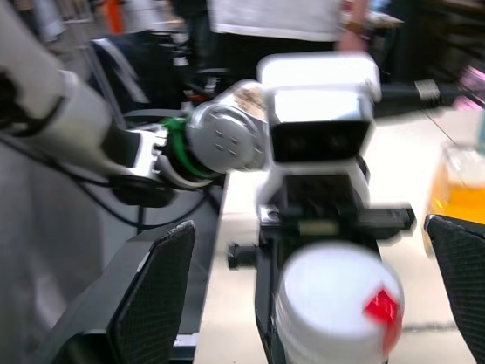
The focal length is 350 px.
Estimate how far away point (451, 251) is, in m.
0.091
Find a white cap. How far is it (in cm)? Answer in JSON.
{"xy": [332, 278], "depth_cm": 10.2}
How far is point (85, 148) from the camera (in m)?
0.292
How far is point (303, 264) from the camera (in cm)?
10.6
